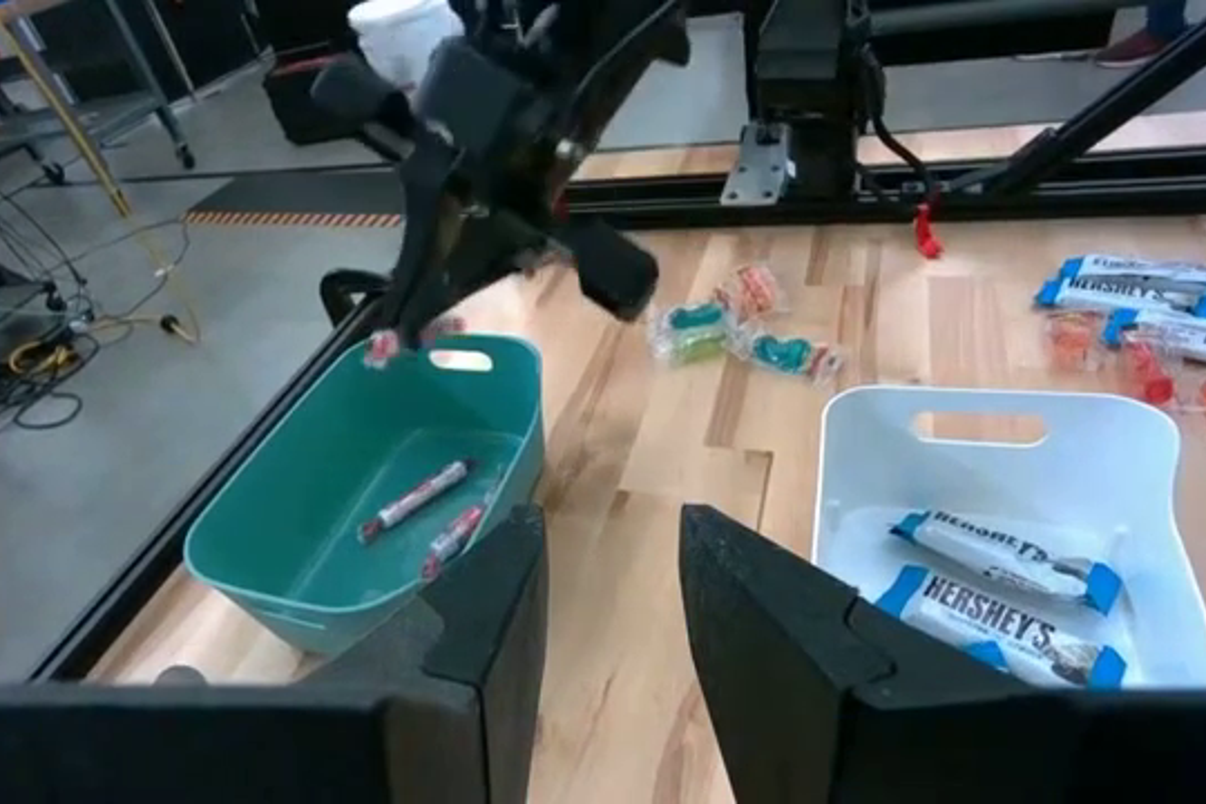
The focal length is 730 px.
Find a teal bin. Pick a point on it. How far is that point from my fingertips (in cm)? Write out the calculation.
Where the fingertips would meet: at (616, 535), depth ≈ 11.0 cm
Teal bin: at (376, 427), depth ≈ 49.8 cm
Forward = object depth − fingertip depth = 49.8 − 11.0 = 38.8 cm
Right of the fingertips ≈ -12.9 cm
Down from the fingertips ≈ -0.6 cm
Straight-line distance = √(forward² + right² + down²) = √(38.8² + (-12.9)² + (-0.6)²) = 40.9 cm
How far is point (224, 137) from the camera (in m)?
4.588
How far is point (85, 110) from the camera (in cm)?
408.3
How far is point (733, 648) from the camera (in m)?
0.082
